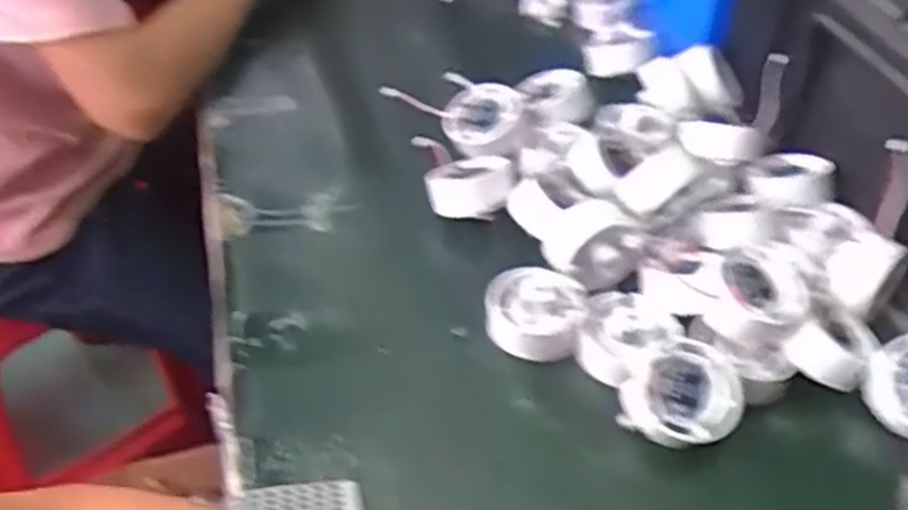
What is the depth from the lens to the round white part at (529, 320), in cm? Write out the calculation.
Opposite edges: (484, 308), (586, 308)
True span parallel to the image plane ≈ 6.2 cm
Span in the image = 586 - 484 = 102 px
Focal length ≈ 900 px
Depth = focal length × true span / span in the image = 900 × 6.2 / 102 = 54.7 cm
